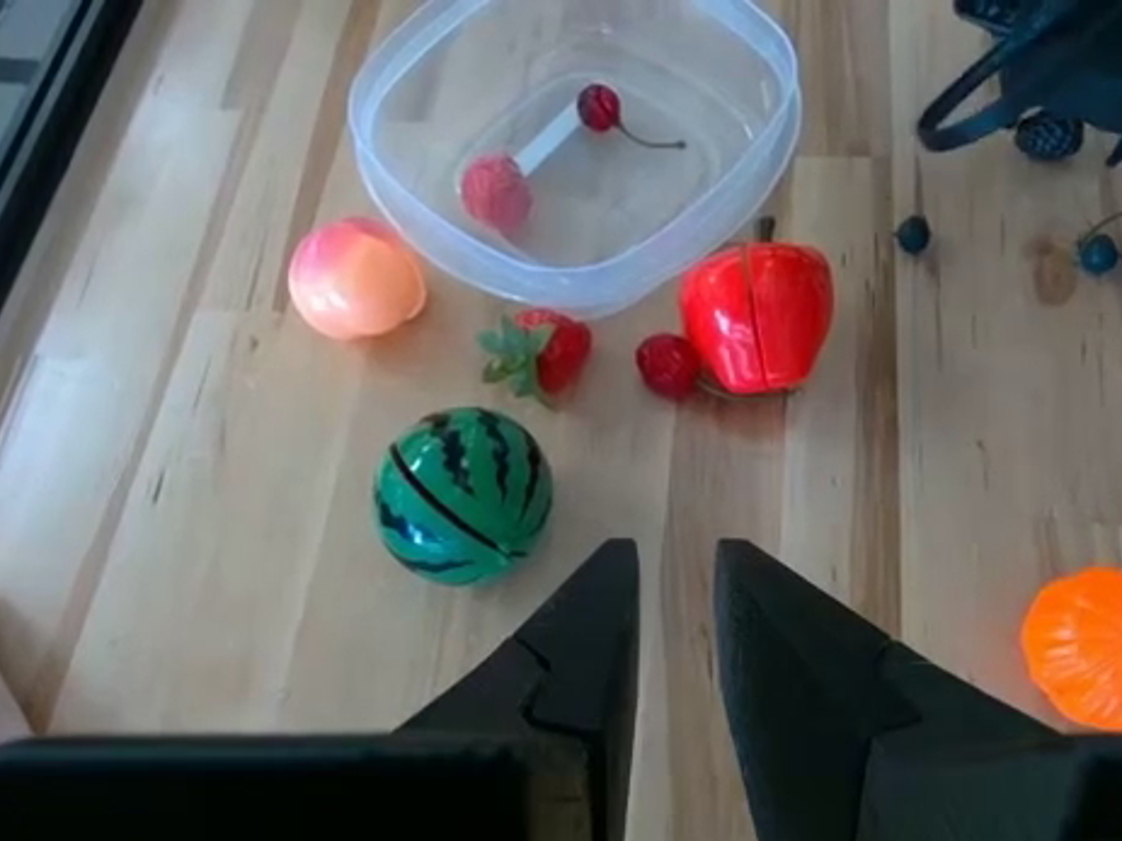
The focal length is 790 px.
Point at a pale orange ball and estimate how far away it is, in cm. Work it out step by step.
Pixel: (357, 279)
Edges: (296, 308), (409, 252)
Size in the image = sqrt((409 - 296)**2 + (308 - 252)**2) = 126 px
Actual size ~ 5.1 cm
Distance = focal length * actual size / size in the image = 790 * 5.1 / 126 = 32.0 cm
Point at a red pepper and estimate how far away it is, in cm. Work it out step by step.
Pixel: (754, 299)
Edges: (757, 243), (757, 391)
Size in the image = 391 - 243 = 148 px
Actual size ~ 5.3 cm
Distance = focal length * actual size / size in the image = 790 * 5.3 / 148 = 28.3 cm
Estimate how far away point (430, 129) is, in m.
0.382
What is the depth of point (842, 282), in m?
0.333
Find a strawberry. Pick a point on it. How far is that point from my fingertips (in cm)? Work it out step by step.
Where the fingertips would meet: at (692, 581), depth ~ 11.0 cm
Strawberry: at (541, 342), depth ~ 30.4 cm
Forward = object depth - fingertip depth = 30.4 - 11.0 = 19.4 cm
Right of the fingertips ~ -4.0 cm
Down from the fingertips ~ -5.8 cm
Straight-line distance = sqrt(forward**2 + right**2 + down**2) = sqrt(19.4**2 + (-4.0)**2 + (-5.8)**2) = 20.6 cm
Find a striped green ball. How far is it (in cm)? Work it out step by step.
Pixel: (464, 481)
Edges: (422, 575), (502, 414)
Size in the image = sqrt((502 - 422)**2 + (575 - 414)**2) = 180 px
Actual size ~ 6.0 cm
Distance = focal length * actual size / size in the image = 790 * 6.0 / 180 = 26.3 cm
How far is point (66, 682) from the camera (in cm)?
29.5
